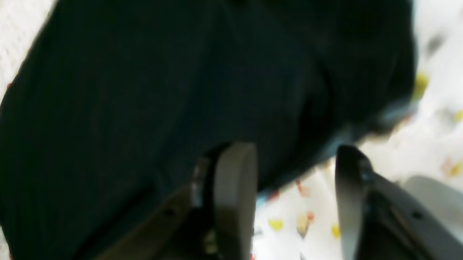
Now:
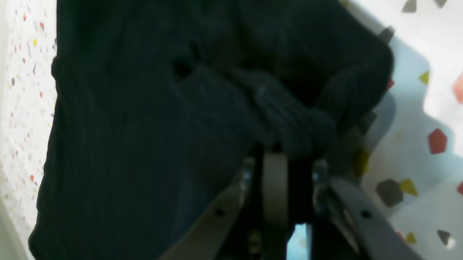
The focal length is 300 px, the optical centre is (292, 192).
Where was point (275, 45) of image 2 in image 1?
out of view
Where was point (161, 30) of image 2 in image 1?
out of view
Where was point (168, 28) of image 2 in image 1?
out of view
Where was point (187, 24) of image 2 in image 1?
out of view
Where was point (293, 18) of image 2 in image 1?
out of view
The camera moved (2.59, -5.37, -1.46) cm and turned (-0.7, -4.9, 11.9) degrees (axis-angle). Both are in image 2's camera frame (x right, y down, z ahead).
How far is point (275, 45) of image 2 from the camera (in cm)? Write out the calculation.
Match in image 1: out of view, so can't triangulate
Estimated depth ≈ 15.5 cm
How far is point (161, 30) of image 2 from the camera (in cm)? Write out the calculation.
Match in image 1: out of view, so can't triangulate
Estimated depth ≈ 20.8 cm
